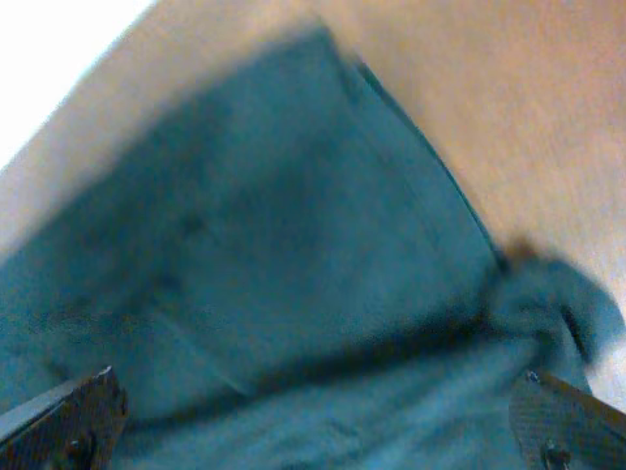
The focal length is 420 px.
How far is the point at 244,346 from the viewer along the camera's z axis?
0.945ft

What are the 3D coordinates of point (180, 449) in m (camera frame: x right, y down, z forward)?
(-0.094, 0.153, 0.301)

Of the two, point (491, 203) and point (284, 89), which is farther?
point (284, 89)

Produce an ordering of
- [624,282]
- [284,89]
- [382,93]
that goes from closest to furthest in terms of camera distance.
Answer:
[624,282]
[382,93]
[284,89]

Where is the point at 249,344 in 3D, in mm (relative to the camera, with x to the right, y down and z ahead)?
(-43, 74, 287)

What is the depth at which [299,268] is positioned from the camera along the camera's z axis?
274 millimetres

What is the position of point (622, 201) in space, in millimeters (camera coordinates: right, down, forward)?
(151, -16, 203)

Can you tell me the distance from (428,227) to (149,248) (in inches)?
8.18

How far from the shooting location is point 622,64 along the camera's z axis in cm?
20.5

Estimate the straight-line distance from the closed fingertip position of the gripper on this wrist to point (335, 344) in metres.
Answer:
0.17

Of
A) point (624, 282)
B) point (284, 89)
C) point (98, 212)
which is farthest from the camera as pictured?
point (98, 212)

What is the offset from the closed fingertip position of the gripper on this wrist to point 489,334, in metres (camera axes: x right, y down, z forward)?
(0.093, 0.018, 0.129)

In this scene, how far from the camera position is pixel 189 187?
30.8cm

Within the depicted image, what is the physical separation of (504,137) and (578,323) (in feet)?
0.33

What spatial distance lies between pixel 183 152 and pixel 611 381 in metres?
0.29

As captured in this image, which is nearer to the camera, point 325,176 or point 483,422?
point 483,422

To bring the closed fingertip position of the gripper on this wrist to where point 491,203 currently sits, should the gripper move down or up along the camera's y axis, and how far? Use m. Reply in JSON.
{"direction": "up", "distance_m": 0.052}

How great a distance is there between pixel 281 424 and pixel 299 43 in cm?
25.1

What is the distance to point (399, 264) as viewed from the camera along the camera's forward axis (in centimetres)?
24.7

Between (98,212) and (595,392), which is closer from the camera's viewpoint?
(595,392)

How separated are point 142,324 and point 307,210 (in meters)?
0.16

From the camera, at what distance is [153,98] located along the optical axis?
1.098ft

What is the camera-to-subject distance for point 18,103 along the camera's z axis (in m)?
0.36

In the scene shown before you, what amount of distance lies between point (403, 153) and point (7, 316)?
38.5cm

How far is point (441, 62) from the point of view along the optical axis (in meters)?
0.24

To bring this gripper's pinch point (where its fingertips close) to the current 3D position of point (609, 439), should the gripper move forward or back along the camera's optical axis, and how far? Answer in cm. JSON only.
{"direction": "back", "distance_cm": 3.0}

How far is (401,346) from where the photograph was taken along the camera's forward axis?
0.24 metres
